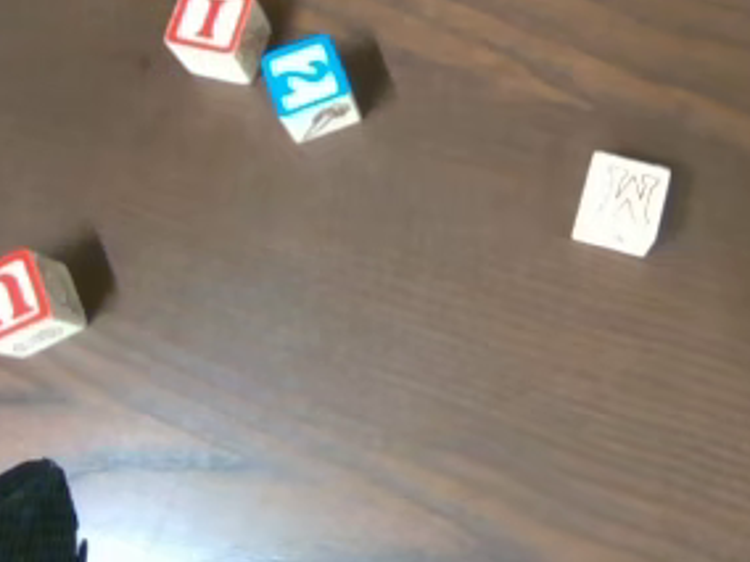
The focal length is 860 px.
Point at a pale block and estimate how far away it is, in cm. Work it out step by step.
Pixel: (621, 212)
Endpoints: (611, 249), (633, 159)
Size in pixels = √((633 − 611)² + (249 − 159)²) = 93 px
Actual size ≈ 3.5 cm
Distance = focal length × actual size / size in pixels = 860 × 3.5 / 93 = 32.4 cm
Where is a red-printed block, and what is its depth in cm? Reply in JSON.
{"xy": [17, 294], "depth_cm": 32.1}
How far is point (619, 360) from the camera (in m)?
0.338
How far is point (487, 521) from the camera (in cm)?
32.3
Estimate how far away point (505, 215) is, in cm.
35.5
